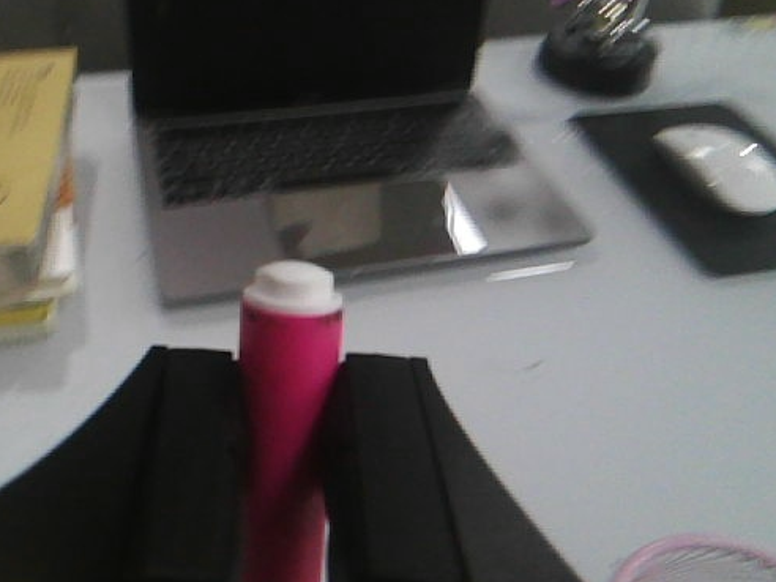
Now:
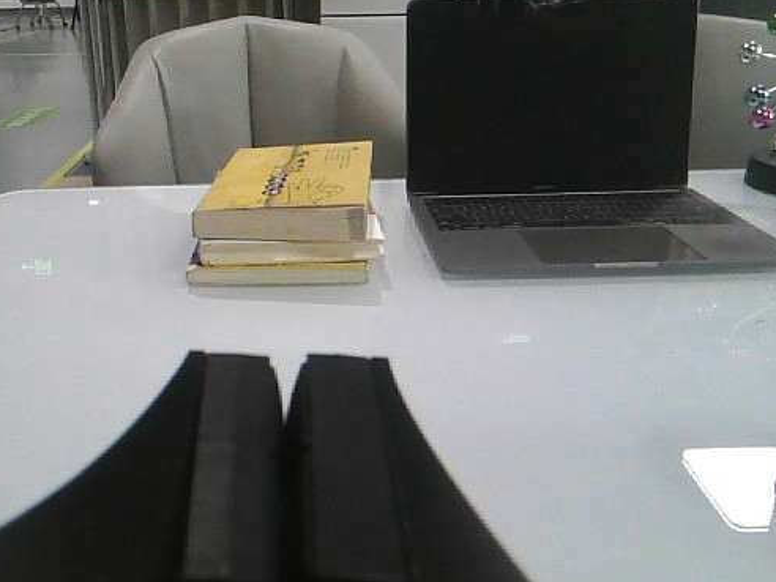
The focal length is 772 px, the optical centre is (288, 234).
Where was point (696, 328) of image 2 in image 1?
[466, 388]
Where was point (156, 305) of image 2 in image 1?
out of view
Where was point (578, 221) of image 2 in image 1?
[341, 173]
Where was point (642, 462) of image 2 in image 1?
out of view
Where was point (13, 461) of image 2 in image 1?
out of view
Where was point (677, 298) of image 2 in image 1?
[447, 323]
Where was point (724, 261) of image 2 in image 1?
[504, 247]
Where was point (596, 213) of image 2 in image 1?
[364, 155]
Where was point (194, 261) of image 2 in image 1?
out of view
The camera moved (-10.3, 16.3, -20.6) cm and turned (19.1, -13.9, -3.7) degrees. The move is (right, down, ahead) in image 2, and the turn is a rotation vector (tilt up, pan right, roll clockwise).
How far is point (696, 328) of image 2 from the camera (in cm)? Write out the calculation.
Same point in image 1: (466, 388)
Lens distortion: small
Without the rotation = (466, 388) rotated by (-19.1, 13.9, 3.7) degrees = (703, 743)
Disparity in y = 743 - 328 = 415 px
Pixels from centre = 743 - 234 = 509 px
Depth = (focal length * move down - pixels from centre * move ahead) / disparity = (772 * 16.3 - 509 * (-20.6)) / 415 = (12583.6 - (-10485.4)) / 415 = 23069 / 415 = 55.6 cm
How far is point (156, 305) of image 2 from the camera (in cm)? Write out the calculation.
Same point in image 1: out of view, so can't triangulate
Depth ≈ 61.9 cm
